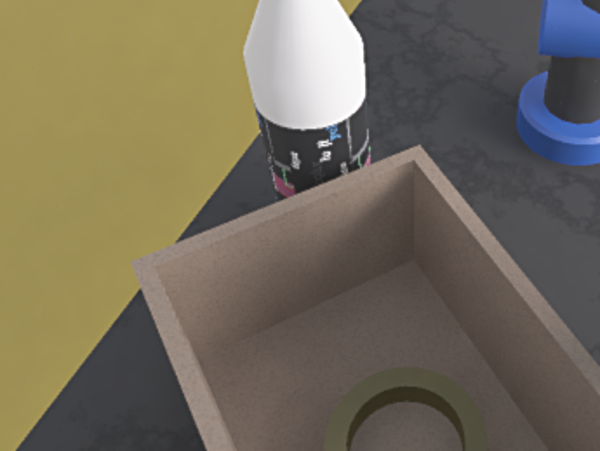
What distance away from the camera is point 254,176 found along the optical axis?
662 mm

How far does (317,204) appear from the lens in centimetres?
48.1

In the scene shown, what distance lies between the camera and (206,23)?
6.306ft

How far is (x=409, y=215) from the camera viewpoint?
0.534m

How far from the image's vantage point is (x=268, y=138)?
0.503m

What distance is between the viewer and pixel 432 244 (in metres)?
0.524

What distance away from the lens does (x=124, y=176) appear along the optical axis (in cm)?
160.7

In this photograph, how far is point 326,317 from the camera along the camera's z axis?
0.558 metres

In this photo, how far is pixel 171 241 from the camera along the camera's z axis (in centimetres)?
148.3

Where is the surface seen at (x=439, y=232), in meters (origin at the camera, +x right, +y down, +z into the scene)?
(0.097, 0.005, 0.500)
